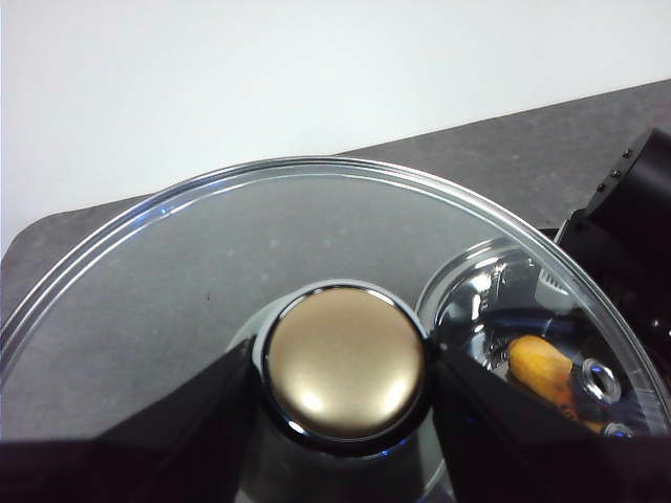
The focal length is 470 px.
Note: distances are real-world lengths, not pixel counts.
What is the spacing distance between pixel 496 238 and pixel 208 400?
135mm

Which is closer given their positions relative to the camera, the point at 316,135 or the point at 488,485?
the point at 488,485

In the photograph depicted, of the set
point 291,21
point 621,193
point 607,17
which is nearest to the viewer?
point 621,193

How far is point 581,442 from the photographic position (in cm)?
6.3

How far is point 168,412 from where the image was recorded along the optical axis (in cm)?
8.8

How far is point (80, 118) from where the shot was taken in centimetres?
75.3

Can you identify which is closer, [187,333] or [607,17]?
[187,333]

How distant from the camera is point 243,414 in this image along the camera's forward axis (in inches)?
4.24

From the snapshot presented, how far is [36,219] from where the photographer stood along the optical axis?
2.794 ft

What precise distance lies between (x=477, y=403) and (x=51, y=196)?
3.014 ft

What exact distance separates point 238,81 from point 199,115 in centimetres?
8.7

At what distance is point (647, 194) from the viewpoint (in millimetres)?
254

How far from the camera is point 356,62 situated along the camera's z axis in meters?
0.766

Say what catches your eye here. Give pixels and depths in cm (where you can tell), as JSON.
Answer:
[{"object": "corn", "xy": [540, 362], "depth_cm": 18.3}, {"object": "clear glass lid", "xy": [211, 263]}]

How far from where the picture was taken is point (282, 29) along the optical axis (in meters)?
0.717

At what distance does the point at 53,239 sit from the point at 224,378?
2.759 ft

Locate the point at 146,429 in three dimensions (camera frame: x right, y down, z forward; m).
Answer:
(-0.034, 0.031, 0.082)

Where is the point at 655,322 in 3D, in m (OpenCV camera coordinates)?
(0.176, 0.040, 0.269)
